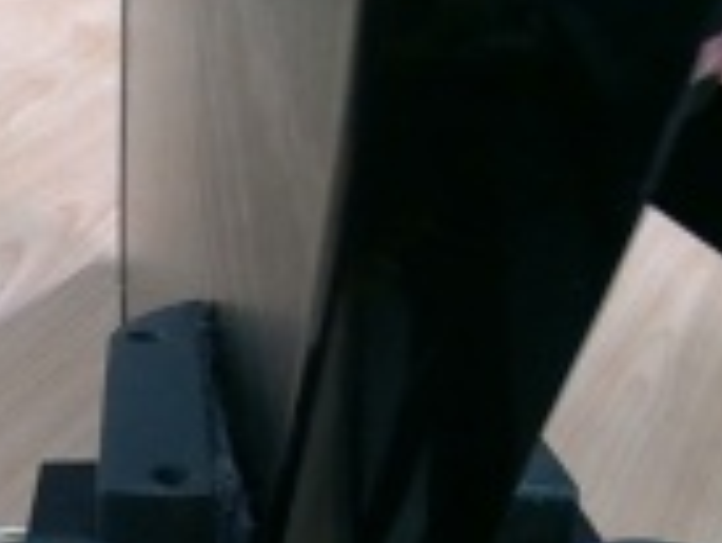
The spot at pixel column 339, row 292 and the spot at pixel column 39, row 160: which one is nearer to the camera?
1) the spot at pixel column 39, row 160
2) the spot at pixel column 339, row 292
2
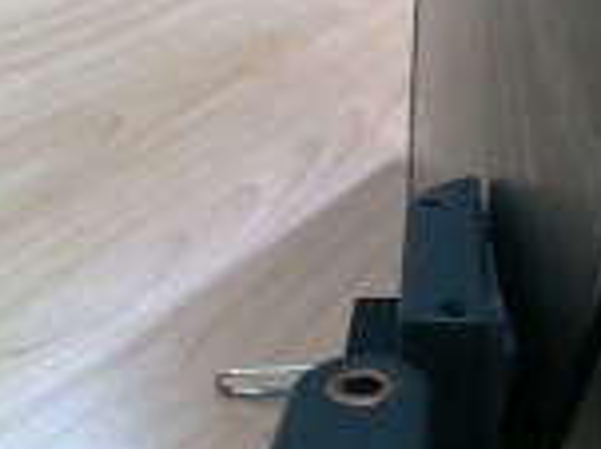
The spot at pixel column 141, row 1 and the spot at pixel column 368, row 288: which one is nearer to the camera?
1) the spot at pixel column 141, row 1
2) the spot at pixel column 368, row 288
2
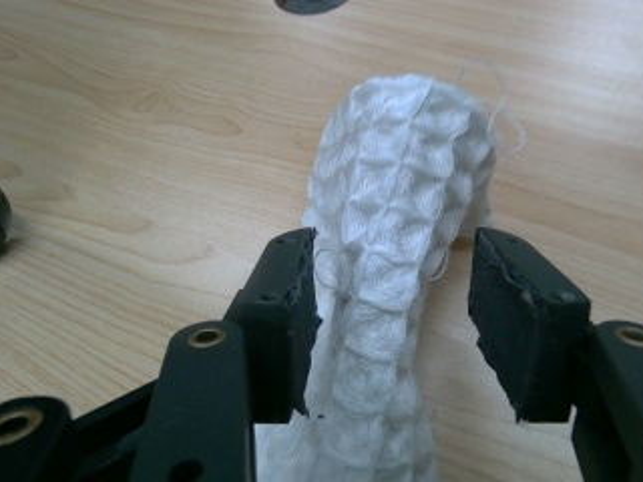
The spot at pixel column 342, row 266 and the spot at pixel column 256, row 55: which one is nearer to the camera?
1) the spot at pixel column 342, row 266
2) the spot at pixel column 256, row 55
1
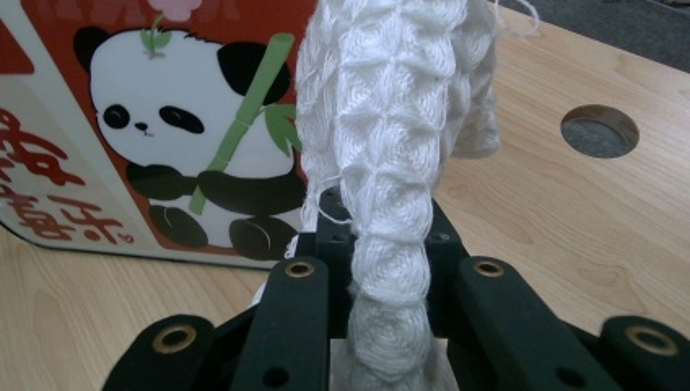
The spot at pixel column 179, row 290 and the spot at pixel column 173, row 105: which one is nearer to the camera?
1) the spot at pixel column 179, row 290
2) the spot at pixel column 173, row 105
2
